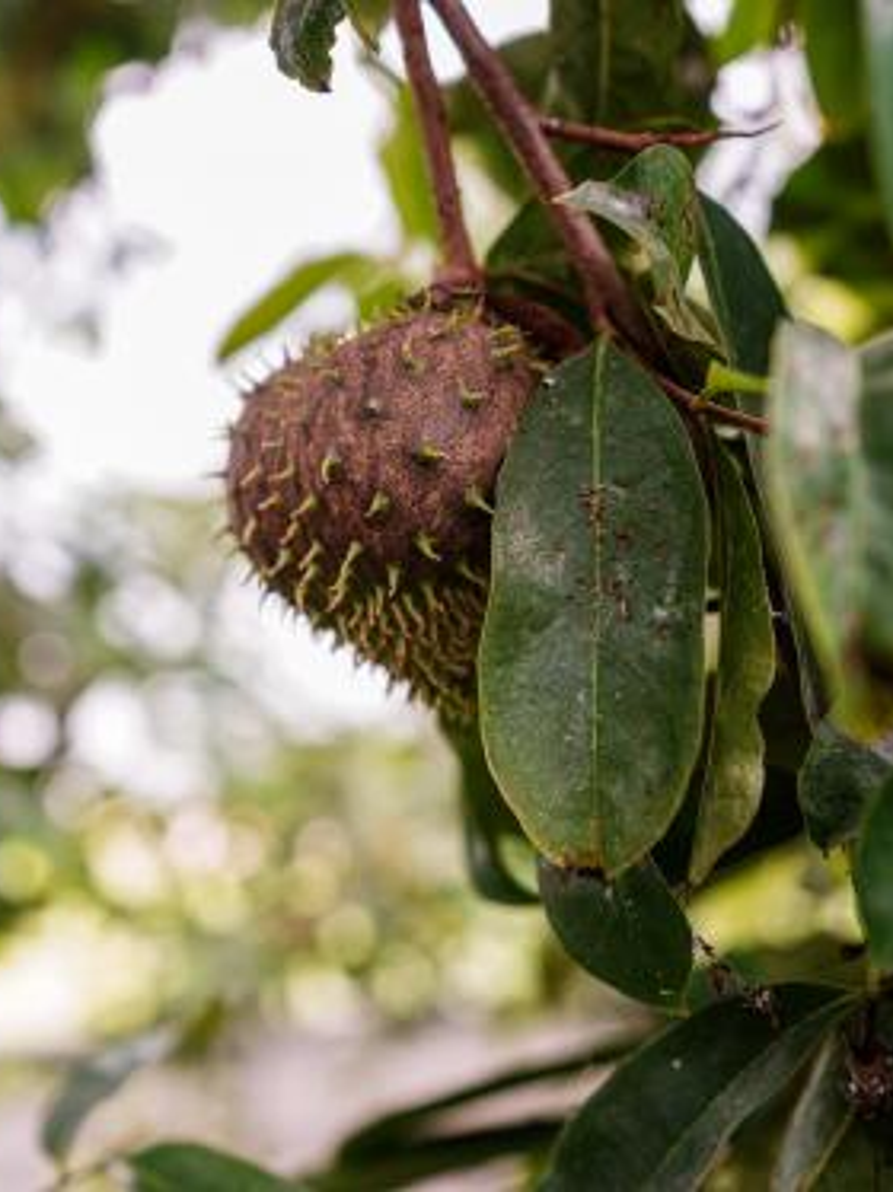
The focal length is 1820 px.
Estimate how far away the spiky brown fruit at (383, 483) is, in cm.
64.8
